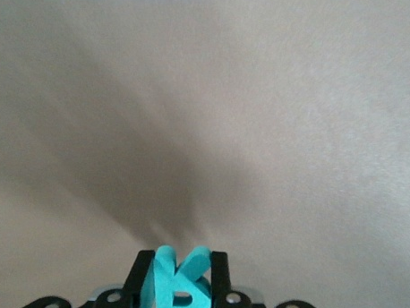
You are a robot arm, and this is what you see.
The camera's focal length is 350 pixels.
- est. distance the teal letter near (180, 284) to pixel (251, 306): 0.043 m
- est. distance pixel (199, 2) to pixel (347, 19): 0.068 m
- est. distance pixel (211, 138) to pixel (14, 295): 0.158 m
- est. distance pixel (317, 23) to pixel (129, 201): 0.129 m
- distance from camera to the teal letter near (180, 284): 0.150 m
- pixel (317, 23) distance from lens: 0.156 m
